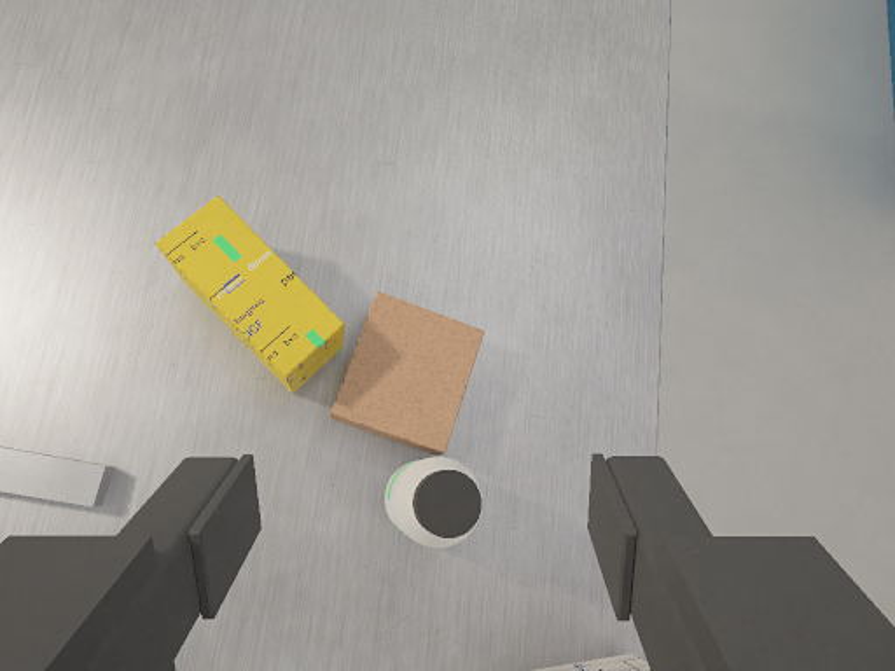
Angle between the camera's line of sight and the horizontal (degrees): 74 deg
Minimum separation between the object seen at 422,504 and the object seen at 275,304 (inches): 2.9 inches
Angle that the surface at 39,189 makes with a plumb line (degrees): 90 deg
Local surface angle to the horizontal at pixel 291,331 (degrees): 0 deg
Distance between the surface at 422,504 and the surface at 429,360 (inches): 3.8 inches
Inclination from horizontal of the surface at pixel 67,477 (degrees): 0 deg
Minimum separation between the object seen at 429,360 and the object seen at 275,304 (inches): 0.3 inches
